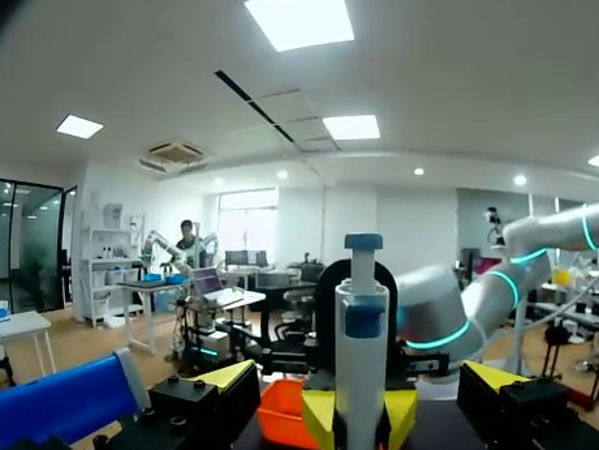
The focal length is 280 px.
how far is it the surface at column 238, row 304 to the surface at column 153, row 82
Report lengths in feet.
My estimate is 7.0 feet.
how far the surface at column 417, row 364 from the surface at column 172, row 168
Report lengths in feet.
Estimated: 17.2 feet.
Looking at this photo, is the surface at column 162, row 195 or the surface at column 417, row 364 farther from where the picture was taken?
Farther: the surface at column 162, row 195
